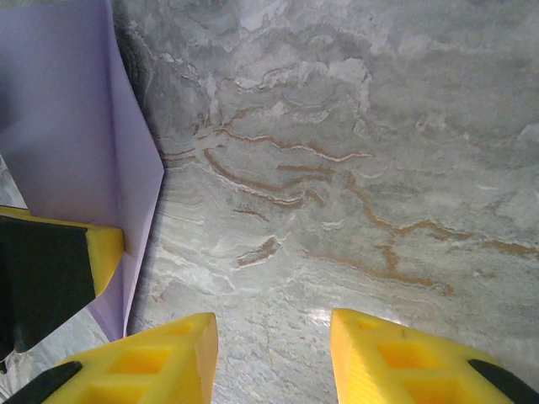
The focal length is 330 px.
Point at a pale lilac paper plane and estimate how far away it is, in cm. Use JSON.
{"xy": [77, 147], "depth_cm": 17.3}
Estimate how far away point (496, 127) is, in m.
0.08
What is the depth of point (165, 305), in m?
0.18
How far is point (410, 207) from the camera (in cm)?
9.4
